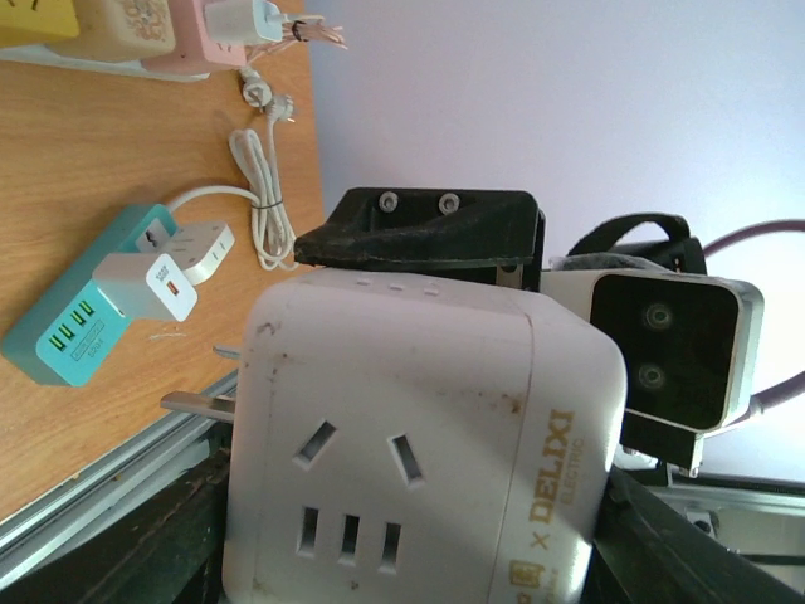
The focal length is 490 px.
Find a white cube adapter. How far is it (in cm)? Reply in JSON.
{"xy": [429, 422], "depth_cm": 7.1}
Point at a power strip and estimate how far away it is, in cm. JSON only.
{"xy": [59, 342], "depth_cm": 32.3}
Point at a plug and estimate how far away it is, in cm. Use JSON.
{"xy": [146, 286], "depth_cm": 33.3}
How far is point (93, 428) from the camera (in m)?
0.381
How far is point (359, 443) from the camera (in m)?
0.072
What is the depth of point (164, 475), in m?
0.456
